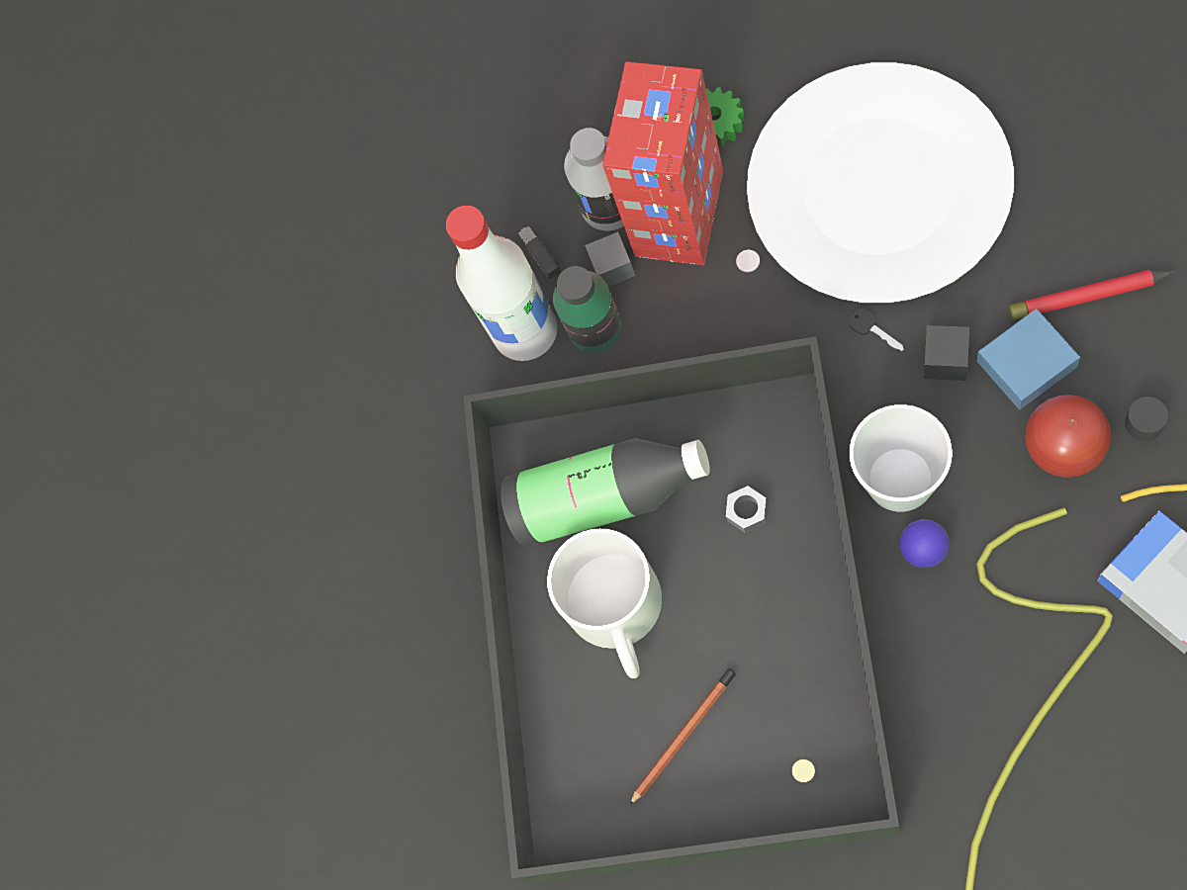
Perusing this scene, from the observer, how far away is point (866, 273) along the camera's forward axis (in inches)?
60.23

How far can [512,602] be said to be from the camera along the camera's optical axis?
59.16 inches

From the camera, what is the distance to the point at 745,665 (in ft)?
4.771

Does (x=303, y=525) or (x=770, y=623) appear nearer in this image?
(x=770, y=623)

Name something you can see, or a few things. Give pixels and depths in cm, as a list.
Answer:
- bottle (501, 288): 142.8 cm

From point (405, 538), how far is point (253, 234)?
1.110 feet

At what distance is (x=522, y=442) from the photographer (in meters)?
1.544

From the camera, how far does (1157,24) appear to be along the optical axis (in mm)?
1565

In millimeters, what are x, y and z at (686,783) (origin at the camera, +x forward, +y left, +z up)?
(1434, -76, -276)

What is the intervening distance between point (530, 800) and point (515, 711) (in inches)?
2.90

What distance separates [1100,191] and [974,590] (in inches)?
14.66

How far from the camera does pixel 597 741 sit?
4.776 feet

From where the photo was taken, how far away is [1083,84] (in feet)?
5.117

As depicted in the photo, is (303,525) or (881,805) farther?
(303,525)

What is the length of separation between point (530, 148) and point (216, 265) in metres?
0.314

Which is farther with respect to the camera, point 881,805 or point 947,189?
point 947,189

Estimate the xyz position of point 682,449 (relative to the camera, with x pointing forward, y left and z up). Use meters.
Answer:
(1.437, -0.072, -0.004)

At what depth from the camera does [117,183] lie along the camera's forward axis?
1.693 metres
